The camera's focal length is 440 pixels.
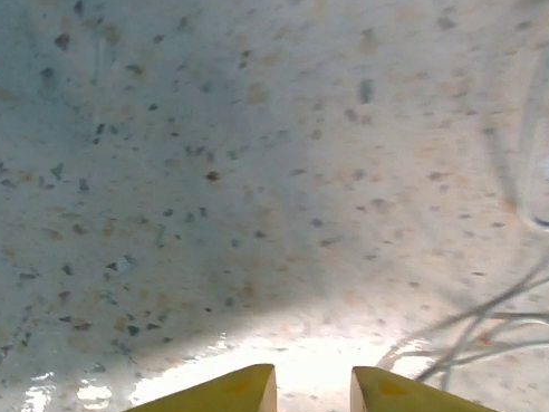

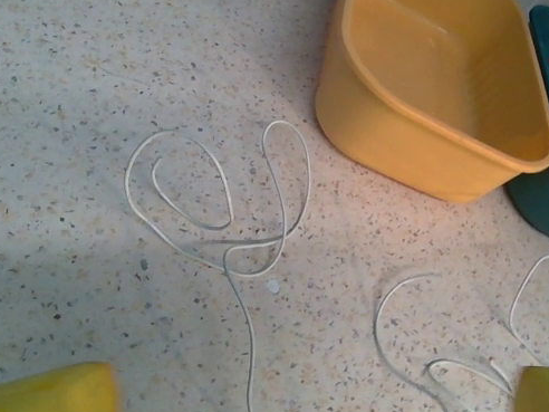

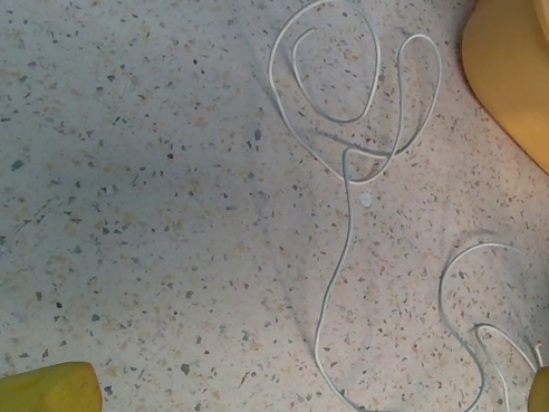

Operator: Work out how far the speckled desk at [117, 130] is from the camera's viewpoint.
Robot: 178 millimeters.
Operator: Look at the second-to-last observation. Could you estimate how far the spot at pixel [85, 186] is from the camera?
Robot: 215 millimeters.
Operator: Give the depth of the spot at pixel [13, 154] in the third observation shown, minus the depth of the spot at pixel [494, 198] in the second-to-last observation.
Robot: -164 millimeters.
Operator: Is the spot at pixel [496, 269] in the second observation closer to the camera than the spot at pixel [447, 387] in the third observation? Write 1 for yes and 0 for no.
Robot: 0
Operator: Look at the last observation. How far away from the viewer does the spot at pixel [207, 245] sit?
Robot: 182 millimeters.
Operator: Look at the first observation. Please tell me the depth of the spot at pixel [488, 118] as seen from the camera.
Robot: 112 millimeters.
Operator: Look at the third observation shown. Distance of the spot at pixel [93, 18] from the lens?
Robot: 184 millimeters.
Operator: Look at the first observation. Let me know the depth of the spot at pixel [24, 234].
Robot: 92 millimeters.
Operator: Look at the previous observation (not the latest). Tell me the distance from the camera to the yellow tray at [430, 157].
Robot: 257 millimeters.
